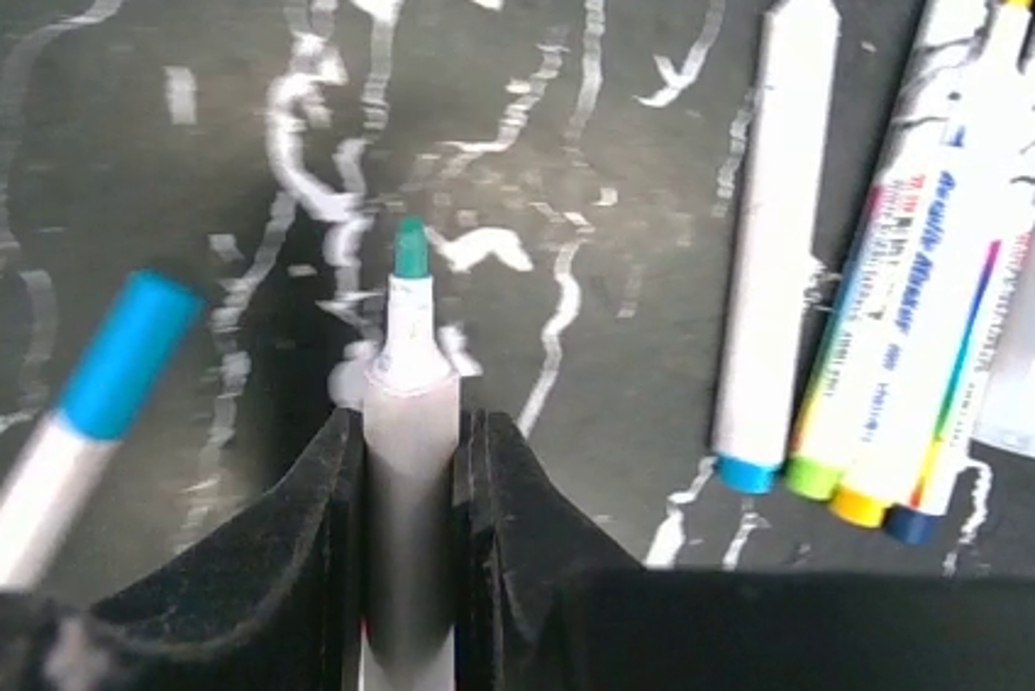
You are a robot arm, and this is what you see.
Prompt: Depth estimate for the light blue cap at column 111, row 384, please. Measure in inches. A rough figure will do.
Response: Approximately 7 in.

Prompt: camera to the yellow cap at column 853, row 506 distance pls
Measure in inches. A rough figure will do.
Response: 8 in, roughly.

